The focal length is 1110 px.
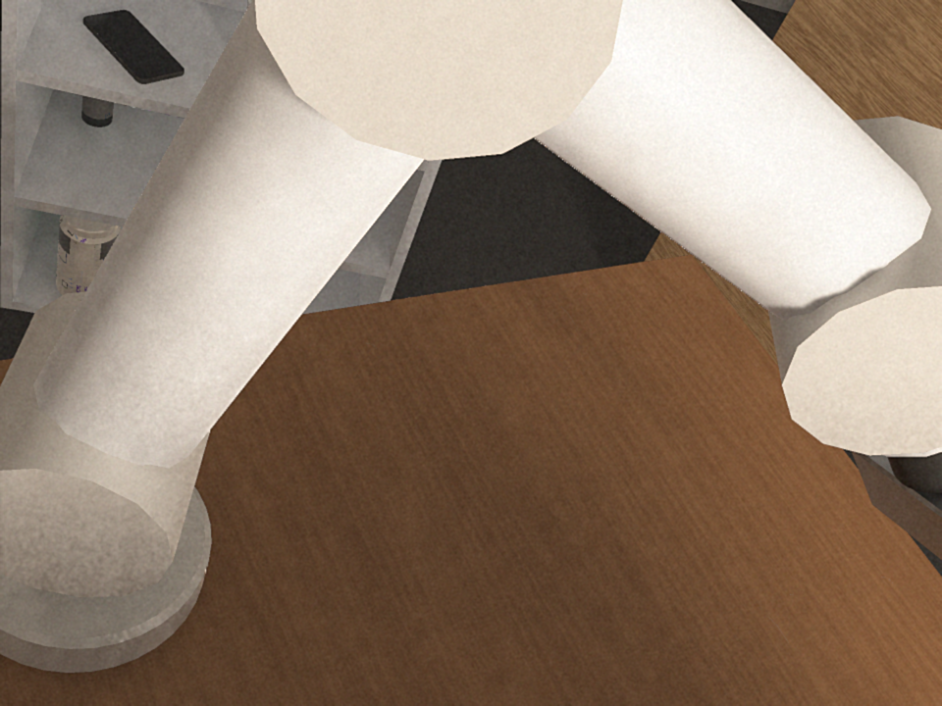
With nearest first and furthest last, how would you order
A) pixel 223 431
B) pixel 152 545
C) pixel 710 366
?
pixel 152 545 → pixel 223 431 → pixel 710 366

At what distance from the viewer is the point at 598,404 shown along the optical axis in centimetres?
83.8

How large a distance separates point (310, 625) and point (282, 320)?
10.63 inches

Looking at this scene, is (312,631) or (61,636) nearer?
(61,636)

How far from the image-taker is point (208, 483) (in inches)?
27.07

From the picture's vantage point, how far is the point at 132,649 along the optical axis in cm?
58.6

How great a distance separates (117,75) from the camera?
139.2 centimetres

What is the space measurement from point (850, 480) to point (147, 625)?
54.9 centimetres

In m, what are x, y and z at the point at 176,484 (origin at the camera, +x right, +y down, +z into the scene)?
(-0.137, 0.061, 0.516)

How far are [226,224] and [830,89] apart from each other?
4.471ft

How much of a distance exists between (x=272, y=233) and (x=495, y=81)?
0.360ft

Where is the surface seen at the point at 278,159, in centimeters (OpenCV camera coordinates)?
(-6.4, -6.5, 36.9)

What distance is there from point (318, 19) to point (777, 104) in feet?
0.542

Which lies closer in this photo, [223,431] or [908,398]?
[908,398]

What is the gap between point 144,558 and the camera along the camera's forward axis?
1.696 feet

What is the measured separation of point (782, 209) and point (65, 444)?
315 mm

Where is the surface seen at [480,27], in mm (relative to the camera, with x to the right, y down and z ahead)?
(3, -91, 310)

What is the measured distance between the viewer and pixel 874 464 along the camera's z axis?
57.4 cm

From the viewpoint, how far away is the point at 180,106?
1.389m

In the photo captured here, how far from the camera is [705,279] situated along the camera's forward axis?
98.2 centimetres

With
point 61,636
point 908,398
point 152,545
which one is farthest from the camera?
point 61,636

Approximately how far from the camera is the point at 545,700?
0.660 meters

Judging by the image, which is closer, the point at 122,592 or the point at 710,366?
the point at 122,592
